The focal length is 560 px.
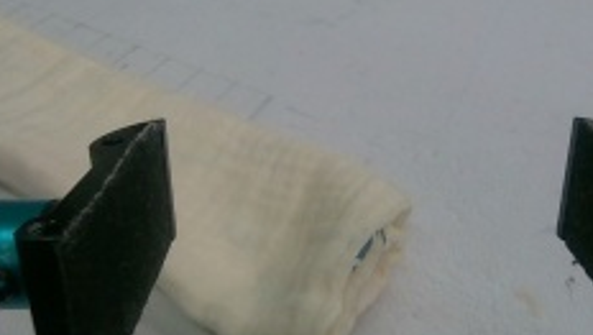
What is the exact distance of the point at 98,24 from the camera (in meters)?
0.290

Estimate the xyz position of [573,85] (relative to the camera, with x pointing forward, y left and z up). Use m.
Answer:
(0.263, -0.134, 0.040)

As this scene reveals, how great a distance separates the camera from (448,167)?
0.734 ft

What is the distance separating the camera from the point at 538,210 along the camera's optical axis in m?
0.209

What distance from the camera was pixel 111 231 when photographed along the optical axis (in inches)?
3.23

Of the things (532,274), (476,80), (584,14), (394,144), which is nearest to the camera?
(532,274)

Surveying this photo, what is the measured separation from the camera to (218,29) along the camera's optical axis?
0.289 meters

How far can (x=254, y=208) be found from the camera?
0.187 m

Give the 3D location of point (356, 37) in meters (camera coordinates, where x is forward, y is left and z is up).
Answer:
(0.287, -0.032, 0.069)

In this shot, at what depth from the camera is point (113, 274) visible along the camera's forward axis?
0.270 feet

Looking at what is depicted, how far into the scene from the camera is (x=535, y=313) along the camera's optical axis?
0.591 ft

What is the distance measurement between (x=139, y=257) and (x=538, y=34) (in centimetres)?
27.1

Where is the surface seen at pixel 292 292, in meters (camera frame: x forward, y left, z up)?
(0.155, 0.001, -0.034)

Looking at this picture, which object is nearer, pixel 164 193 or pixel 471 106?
pixel 164 193

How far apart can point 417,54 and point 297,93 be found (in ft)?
0.228

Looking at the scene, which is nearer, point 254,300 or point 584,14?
point 254,300

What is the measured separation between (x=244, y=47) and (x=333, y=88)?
54mm

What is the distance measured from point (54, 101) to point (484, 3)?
0.778 ft

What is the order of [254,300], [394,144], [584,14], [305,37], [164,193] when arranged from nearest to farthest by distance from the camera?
[164,193] → [254,300] → [394,144] → [305,37] → [584,14]

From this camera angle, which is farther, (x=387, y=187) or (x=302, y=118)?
(x=302, y=118)

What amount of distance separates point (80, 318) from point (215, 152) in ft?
0.434

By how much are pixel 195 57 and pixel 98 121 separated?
3.01 inches

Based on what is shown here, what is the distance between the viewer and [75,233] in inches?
2.82
